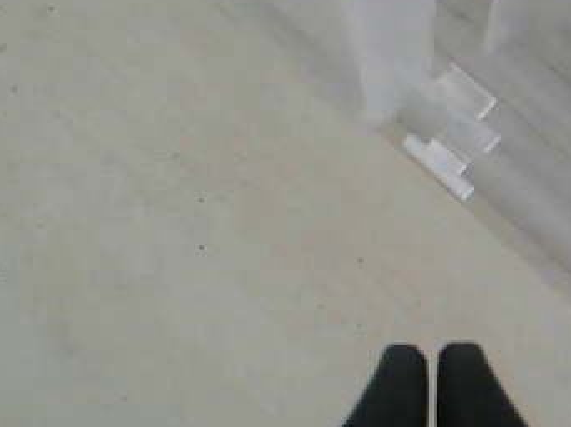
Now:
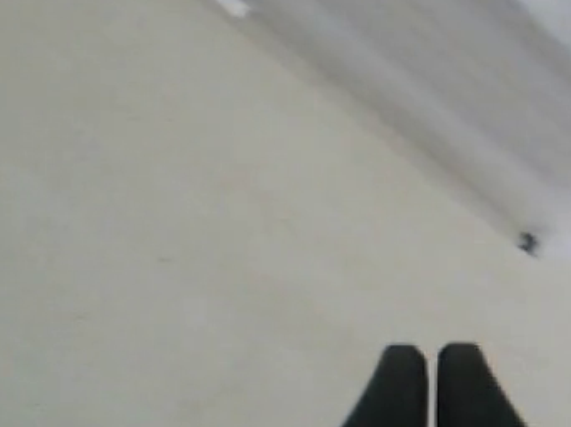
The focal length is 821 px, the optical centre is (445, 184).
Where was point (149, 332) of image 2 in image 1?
out of view
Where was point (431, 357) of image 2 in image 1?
on the gripper
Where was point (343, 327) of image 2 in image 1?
out of view
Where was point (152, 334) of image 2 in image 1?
out of view
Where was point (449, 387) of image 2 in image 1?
on the gripper
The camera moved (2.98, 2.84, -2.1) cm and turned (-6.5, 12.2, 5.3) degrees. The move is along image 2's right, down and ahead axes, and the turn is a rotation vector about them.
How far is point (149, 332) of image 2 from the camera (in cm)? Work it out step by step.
In image 1: out of view, so can't triangulate
Depth ≈ 31.1 cm
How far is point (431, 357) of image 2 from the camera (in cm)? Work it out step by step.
In image 1: it moves with the camera, so can't triangulate
Depth ≈ 11.0 cm
